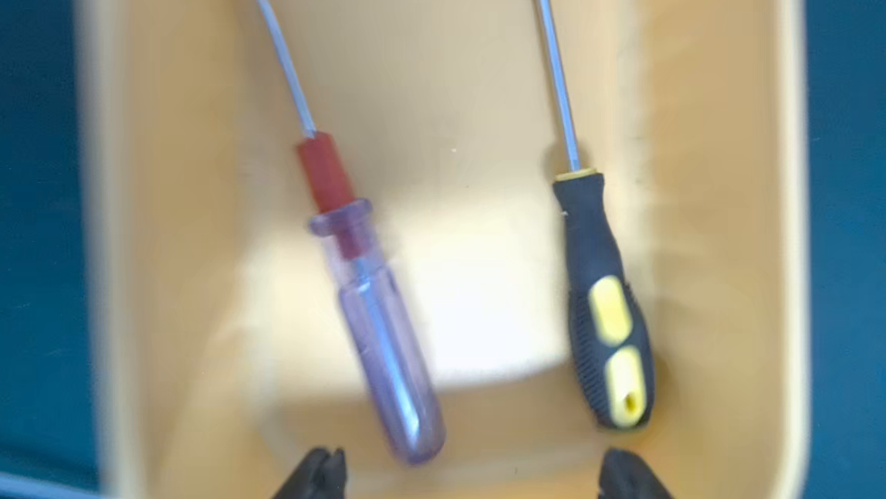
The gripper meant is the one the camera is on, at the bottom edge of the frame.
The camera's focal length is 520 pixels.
How far apart sideways are the gripper tips and the black-and-yellow screwdriver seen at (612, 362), and in what direction? No need to be exact. Answer: 47 mm right
